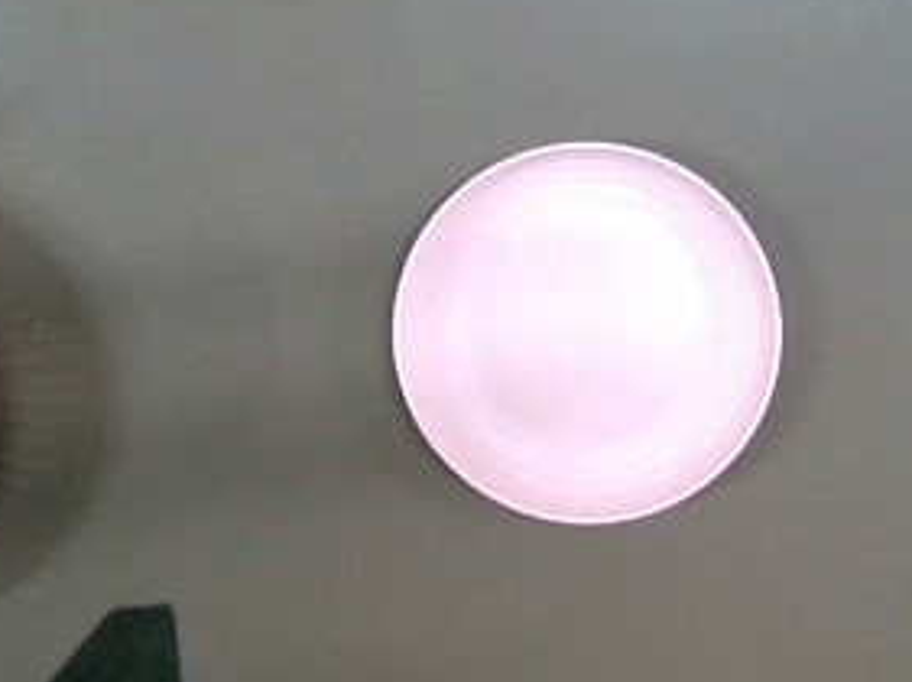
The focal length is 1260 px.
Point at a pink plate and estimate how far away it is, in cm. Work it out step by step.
Location: (585, 300)
Endpoints: (394, 332), (780, 332)
Apparent size = 780 - 394 = 386 px
Real size ≈ 19.8 cm
Depth = focal length × real size / apparent size = 1260 × 19.8 / 386 = 64.6 cm
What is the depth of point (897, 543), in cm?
67.5
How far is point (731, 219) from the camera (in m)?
0.641
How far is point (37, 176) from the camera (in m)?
0.662
